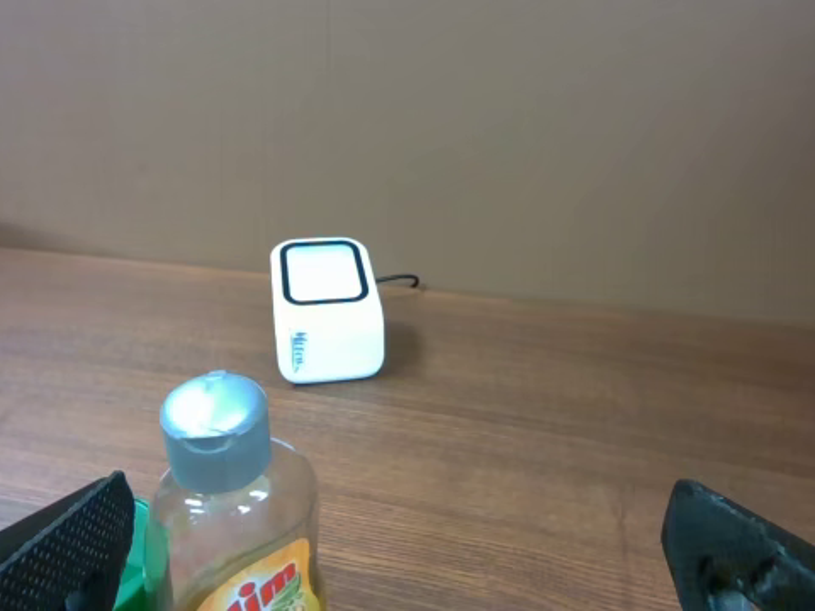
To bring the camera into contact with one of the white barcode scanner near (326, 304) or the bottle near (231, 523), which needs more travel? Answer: The white barcode scanner
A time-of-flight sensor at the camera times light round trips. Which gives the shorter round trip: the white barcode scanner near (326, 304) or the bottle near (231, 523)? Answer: The bottle
